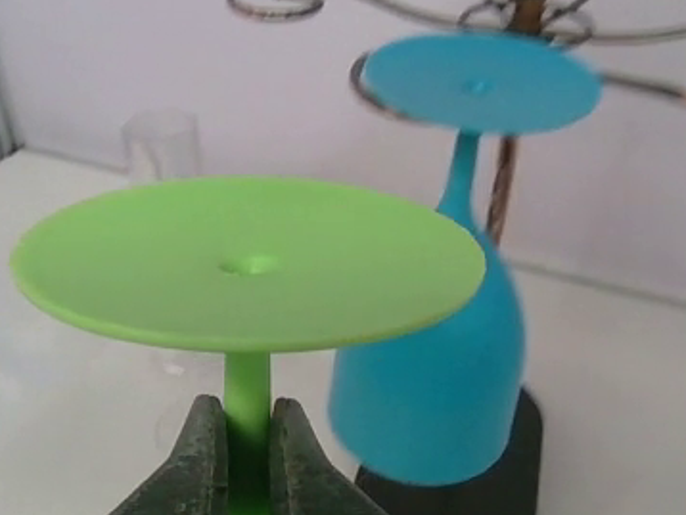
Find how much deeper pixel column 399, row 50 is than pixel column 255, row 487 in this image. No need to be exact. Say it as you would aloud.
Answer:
fourteen centimetres
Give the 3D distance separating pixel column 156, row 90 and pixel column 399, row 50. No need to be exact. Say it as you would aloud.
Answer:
sixty-six centimetres
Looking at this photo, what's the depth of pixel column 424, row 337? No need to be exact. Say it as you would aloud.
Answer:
twenty-nine centimetres
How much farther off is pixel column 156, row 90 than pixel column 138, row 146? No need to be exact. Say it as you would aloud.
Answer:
thirty-six centimetres
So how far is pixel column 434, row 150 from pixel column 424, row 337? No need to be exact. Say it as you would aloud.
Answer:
fifty centimetres
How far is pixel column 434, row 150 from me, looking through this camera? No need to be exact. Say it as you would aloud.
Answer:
seventy-seven centimetres
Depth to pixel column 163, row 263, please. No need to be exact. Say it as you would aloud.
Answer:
twelve centimetres
